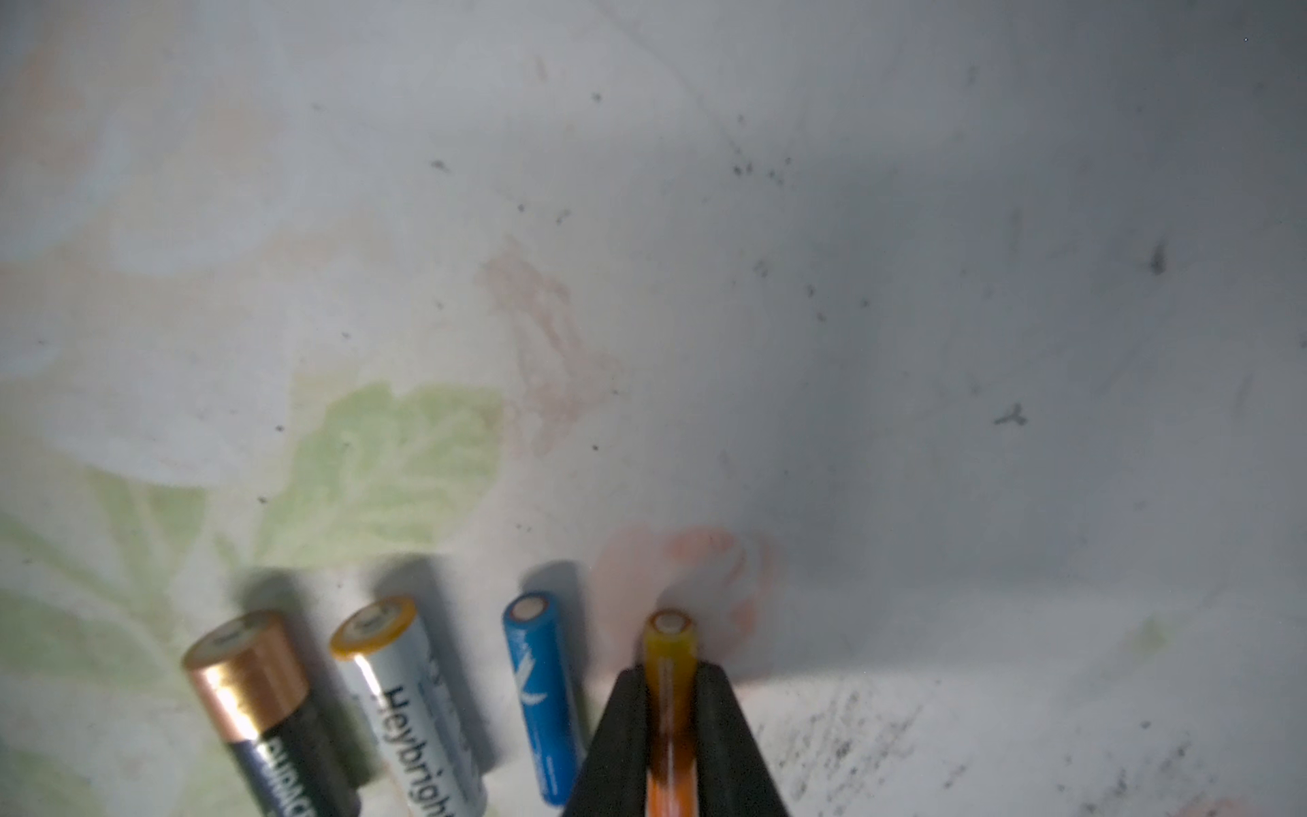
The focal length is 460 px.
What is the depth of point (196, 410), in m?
0.078
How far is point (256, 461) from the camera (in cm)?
8.1
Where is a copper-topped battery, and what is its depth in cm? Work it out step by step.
Pixel: (242, 668)
Opposite edges: (222, 625), (276, 724)
Apparent span = sqrt((276 - 222)**2 + (724 - 625)**2) = 113 px
Real span ~ 2.0 cm
Distance from the camera = focal length * real span / apparent span = 460 * 2.0 / 113 = 8.1 cm
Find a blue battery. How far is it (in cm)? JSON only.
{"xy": [533, 631], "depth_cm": 8.3}
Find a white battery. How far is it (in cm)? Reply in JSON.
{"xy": [383, 656], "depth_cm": 8.0}
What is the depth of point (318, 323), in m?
0.075
